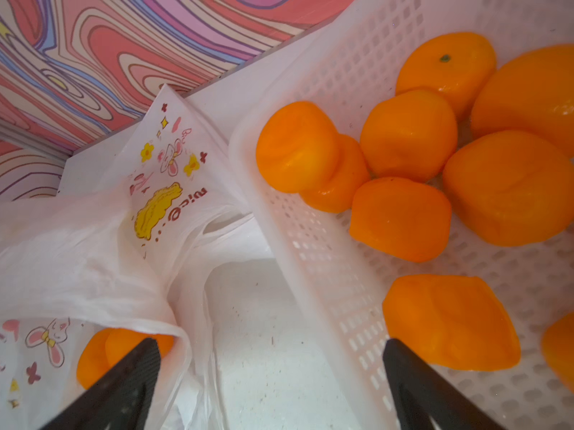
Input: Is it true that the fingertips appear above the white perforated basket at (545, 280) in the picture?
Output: nope
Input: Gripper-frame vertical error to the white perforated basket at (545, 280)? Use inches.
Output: down: 1.3
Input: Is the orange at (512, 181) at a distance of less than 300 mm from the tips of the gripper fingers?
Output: yep
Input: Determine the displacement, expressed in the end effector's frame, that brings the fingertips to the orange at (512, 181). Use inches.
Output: right: 6.0, then up: 1.5, then forward: 3.3
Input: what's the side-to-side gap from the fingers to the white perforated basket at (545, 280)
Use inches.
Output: right: 8.1
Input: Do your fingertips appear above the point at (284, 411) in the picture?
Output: yep
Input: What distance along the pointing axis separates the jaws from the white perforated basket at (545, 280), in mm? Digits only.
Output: 81
